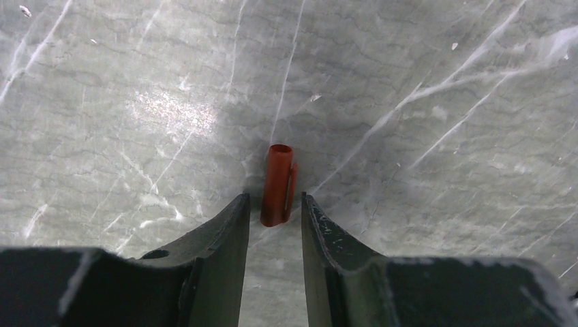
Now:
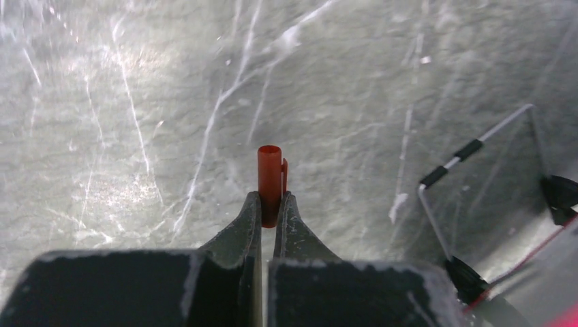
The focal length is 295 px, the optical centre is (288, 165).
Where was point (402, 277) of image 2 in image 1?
on the gripper
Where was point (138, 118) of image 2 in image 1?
[290, 79]
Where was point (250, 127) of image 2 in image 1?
[425, 149]
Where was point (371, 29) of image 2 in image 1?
out of view
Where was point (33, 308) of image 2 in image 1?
on the gripper
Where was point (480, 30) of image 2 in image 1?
out of view
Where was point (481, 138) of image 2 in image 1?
out of view
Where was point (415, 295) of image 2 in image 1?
on the gripper
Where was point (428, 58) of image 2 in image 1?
out of view
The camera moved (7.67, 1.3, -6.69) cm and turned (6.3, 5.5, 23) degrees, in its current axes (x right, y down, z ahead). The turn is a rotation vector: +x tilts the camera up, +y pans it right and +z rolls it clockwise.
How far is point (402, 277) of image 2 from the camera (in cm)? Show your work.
In image 1: it moves with the camera, so can't triangulate
Depth by eye ~ 3.4 cm
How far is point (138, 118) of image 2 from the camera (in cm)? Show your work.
In image 1: (290, 79)
Lens distortion: small
Without the rotation = (290, 79) rotated by (-6.3, -5.5, -23) degrees = (236, 123)
Disparity in x = 236 - 138 = 98 px
Pixels from centre = 236 - 288 = -52 px
Depth = (focal length * move right - pixels from centre * move ahead) / disparity = (295 * 7.67 - (-52) * (-6.69)) / 98 = (2262.65 - 347.88) / 98 = 1914.77 / 98 = 19.5 cm
